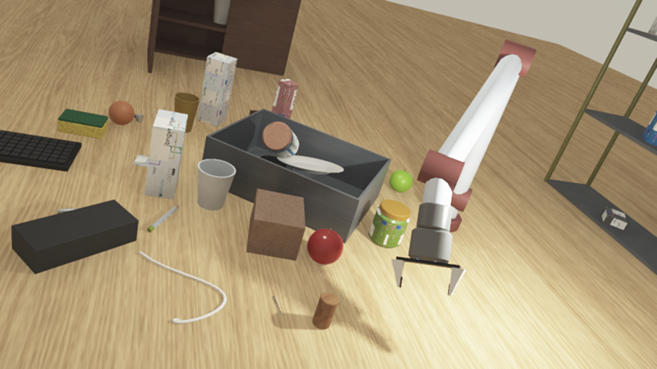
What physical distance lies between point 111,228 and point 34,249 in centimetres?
13.5

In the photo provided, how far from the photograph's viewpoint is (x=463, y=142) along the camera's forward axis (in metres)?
1.01

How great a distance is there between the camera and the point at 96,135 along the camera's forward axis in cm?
133.6

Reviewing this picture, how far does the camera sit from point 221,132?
1302 mm

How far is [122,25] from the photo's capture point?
228.1cm

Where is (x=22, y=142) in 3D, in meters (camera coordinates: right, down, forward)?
(-0.704, -0.097, 1.199)

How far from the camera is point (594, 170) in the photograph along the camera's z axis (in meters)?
1.99

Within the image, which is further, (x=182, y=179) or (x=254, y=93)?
(x=254, y=93)

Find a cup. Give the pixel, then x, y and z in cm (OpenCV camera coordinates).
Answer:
(213,185), at (-25.3, 0.2, 114.9)

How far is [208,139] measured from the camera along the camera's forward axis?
1.25 metres

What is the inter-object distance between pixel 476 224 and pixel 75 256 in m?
1.04

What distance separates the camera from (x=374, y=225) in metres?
1.24

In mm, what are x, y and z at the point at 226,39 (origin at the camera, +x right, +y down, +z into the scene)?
(-413, -585, 2108)

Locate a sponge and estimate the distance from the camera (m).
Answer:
(83, 124), 1.317 m

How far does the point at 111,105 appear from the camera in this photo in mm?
1410

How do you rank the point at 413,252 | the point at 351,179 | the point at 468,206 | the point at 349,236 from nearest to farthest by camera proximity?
the point at 413,252
the point at 349,236
the point at 351,179
the point at 468,206

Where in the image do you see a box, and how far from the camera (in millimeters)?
(72, 235), 914 millimeters

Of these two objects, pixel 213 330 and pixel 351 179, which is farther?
pixel 351 179

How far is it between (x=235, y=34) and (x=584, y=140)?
180.5 centimetres

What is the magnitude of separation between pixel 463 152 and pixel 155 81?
120.1cm
